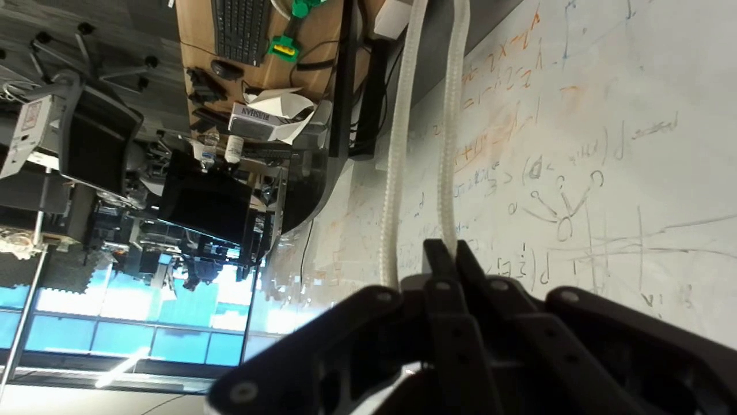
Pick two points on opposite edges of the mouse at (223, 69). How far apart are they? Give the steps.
Physical size ~ 11.2 cm
Opposite edges: (211, 66), (242, 76)
Size in pixels = sqrt((242 - 211)**2 + (76 - 66)**2) = 33 px
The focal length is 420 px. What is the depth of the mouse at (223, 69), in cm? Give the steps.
Depth = focal length * physical size / size in pixels = 420 * 11.2 / 33 = 142.5 cm
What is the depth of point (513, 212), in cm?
66.8
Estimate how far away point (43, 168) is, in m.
3.257
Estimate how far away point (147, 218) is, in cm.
536.3
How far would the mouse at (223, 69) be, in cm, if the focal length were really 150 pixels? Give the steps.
Depth = focal length * physical size / size in pixels = 150 * 11.2 / 33 = 50.9 cm
